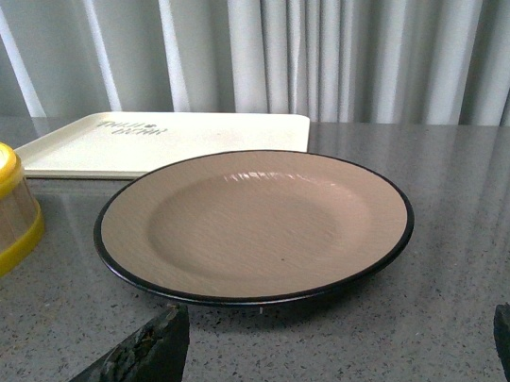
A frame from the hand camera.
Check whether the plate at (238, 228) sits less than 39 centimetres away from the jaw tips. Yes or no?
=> Yes
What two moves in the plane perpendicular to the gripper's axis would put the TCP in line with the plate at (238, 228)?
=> Left: 6.2 centimetres and down: 8.5 centimetres
